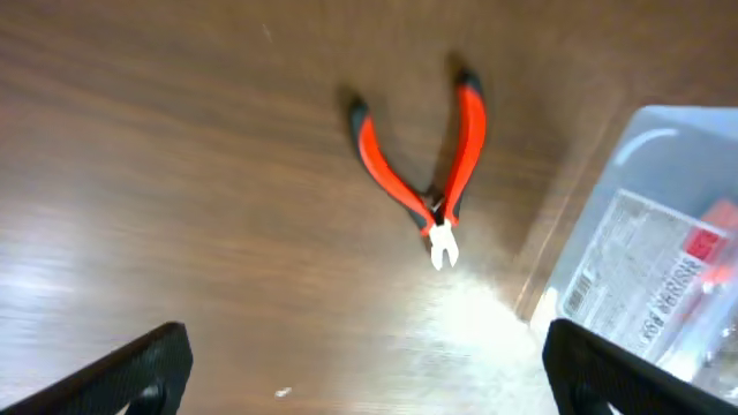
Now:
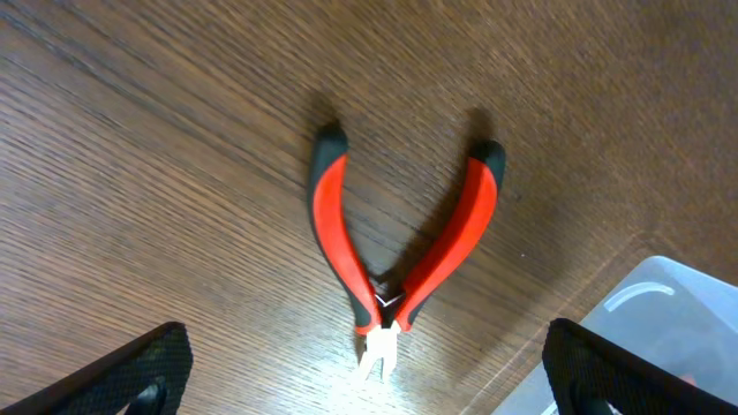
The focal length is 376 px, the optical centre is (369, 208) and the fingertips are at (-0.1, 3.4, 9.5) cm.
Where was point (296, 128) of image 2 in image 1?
[334, 112]
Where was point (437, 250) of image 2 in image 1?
[457, 161]
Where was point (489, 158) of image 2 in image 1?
[468, 83]
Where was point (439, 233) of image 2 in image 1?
[455, 150]
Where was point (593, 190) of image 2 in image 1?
[566, 77]
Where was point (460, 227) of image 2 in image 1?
[466, 139]
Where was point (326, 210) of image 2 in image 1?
[372, 160]
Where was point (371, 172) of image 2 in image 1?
[392, 122]
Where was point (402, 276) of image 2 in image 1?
[440, 187]
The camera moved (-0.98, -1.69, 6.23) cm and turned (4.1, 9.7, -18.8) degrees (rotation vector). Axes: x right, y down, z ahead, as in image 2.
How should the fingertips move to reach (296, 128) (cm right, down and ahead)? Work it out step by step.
In image 1: (334, 112)
Lens distortion: small
Without the rotation = (334, 112) rotated by (-4.1, -9.7, 18.8) degrees = (300, 121)
Shift in y = 121 - 128 = -7 px, too small to triangulate
Depth ≈ 12.5 cm
Right of the camera = (x - centre x) * depth / focal length = (296 - 369) * 12.5 / 376 = -2.4 cm
Down from the camera = (y - centre y) * depth / focal length = (128 - 208) * 12.5 / 376 = -2.7 cm
From the fingertips = (right, down, depth) - fingertips = (-2.4, -2.7, 12.5) - (-0.1, 3.4, 9.5) = (-2.3, -6.1, 3.0) cm
Between the fingers? no
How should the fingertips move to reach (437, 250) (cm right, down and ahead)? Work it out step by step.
In image 1: (457, 161)
Lens distortion: small
Without the rotation = (457, 161) rotated by (-4.1, -9.7, 18.8) degrees = (398, 208)
Shift in y = 208 - 250 = -42 px
Pixels from centre = 208 - 208 = 0 px
Depth = (focal length * move down - pixels from centre * move ahead) / shift = (376 * (-1.69) - 0 * 6.23) / (-42) = (-635.44 - 0) / (-42) = -635.44 / (-42) = 15.1 cm
Right of the camera = (x - centre x) * depth / focal length = (437 - 369) * 15.1 / 376 = 2.7 cm
Down from the camera = (y - centre y) * depth / focal length = (250 - 208) * 15.1 / 376 = 1.7 cm
From the fingertips = (right, down, depth) - fingertips = (2.7, 1.7, 15.1) - (-0.1, 3.4, 9.5) = (2.8, -1.7, 5.6) cm
Between the fingers? no
